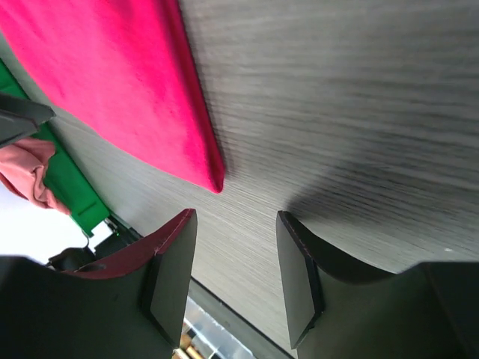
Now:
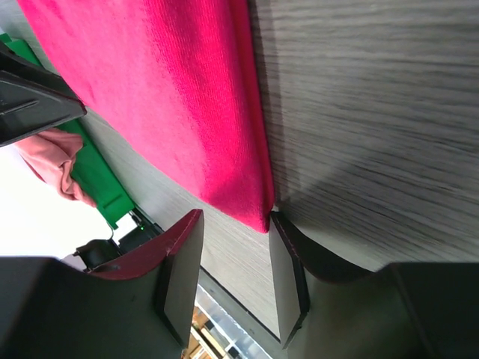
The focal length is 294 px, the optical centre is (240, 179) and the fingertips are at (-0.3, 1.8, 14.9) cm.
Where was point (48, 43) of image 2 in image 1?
[18, 46]
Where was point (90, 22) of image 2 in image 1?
[55, 20]
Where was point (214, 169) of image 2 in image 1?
[167, 135]
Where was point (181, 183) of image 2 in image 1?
[144, 159]
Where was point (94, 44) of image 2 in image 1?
[60, 40]
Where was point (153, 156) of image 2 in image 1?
[117, 137]
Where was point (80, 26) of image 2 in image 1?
[46, 25]
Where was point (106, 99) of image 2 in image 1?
[73, 92]
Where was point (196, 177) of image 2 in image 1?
[154, 147]
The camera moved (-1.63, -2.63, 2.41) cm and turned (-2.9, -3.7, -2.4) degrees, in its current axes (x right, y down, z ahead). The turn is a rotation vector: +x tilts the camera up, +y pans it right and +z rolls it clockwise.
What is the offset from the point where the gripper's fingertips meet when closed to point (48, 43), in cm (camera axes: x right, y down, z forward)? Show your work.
In image 1: (18, 46)
Lens distortion: small
Without the rotation = (18, 46) rotated by (2.9, 3.7, 2.4) degrees = (47, 25)
Disparity in y = 25 - 43 = -18 px
Pixels from centre = 25 - 179 = -154 px
Depth = (focal length · move down - pixels from centre · move ahead) / disparity = (294 · (-2.63) - (-154) · 2.41) / (-18) = (-773.22 - (-371.14)) / (-18) = -402.08 / (-18) = 22.3 cm
Right of the camera ≈ -14.8 cm
Down from the camera ≈ -10.5 cm
Offset = (right, down, depth) - fingertips = (-14.8, -10.5, 22.3) - (-0.3, 1.8, 14.9) = (-14.5, -12.3, 7.4) cm
Between the fingers? no
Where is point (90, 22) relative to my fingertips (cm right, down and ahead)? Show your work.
In image 1: (55, 20)
Lens distortion: small
Without the rotation = (55, 20) rotated by (2.9, 3.7, 2.4) degrees = (83, -1)
Disparity in y = -1 - 22 = -23 px
Pixels from centre = -1 - 179 = -180 px
Depth = (focal length · move down - pixels from centre · move ahead) / disparity = (294 · (-2.63) - (-180) · 2.41) / (-23) = (-773.22 - (-433.8)) / (-23) = -339.42 / (-23) = 14.8 cm
Right of the camera = (x - centre x) · depth / focal length = (90 - 240) · 14.8 / 294 = -7.6 cm
Down from the camera = (y - centre y) · depth / focal length = (22 - 179) · 14.8 / 294 = -7.9 cm
Offset = (right, down, depth) - fingertips = (-7.6, -7.9, 14.8) - (-0.3, 1.8, 14.9) = (-7.3, -9.7, -0.1) cm
Between the fingers? no
